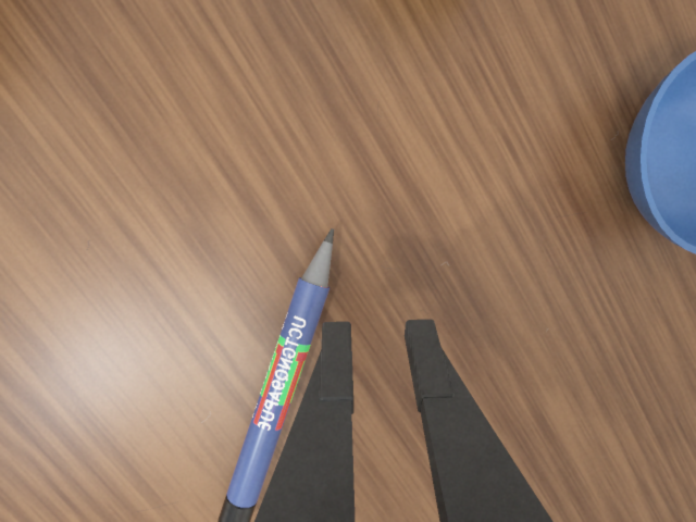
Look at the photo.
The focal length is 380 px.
Which one is closer to the fingertips here, the marker or the point at (474,114)? Format: JSON
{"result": "marker"}
how far do the fingers have to go forward to get to the point at (129,297)
Give it in meters. Format: JSON
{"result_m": 0.033}
How much do the fingers need to go left or right to get in line with the point at (129,297) (meters)? Format: JSON Positive means right.
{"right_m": -0.099}
How distant is the point at (378,218) from the gripper fingertips (meters)? Format: JSON
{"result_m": 0.065}
